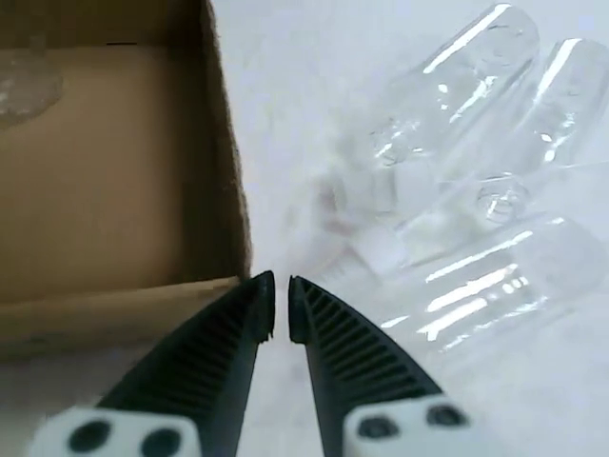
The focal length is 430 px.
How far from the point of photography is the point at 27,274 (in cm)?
17.5

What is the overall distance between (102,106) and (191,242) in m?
0.08

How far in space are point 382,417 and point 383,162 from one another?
0.17 m

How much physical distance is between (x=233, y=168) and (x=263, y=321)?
66mm

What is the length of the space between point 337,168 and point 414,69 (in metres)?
0.10

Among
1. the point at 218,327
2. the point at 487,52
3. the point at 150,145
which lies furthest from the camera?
the point at 487,52

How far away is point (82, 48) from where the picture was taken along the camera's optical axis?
22.3 centimetres

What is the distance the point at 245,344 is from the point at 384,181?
12.9 centimetres

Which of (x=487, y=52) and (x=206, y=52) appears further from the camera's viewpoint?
(x=487, y=52)

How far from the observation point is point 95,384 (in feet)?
0.56

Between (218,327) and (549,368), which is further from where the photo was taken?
(549,368)

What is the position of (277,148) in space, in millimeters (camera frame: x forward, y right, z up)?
(228, -20, 43)

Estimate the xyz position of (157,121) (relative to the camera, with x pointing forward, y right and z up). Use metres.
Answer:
(0.217, -0.079, 0.054)

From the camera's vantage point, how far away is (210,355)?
98 millimetres

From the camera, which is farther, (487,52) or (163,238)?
(487,52)

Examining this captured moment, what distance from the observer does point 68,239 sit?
0.18 m

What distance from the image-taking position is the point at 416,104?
251 millimetres

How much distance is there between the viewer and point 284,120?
236 millimetres

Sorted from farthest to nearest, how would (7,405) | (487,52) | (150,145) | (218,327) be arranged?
(487,52) → (150,145) → (7,405) → (218,327)

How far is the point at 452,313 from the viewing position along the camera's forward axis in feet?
0.65

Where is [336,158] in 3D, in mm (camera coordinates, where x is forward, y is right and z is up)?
(229, 12, 38)

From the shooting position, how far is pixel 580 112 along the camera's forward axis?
0.928 ft
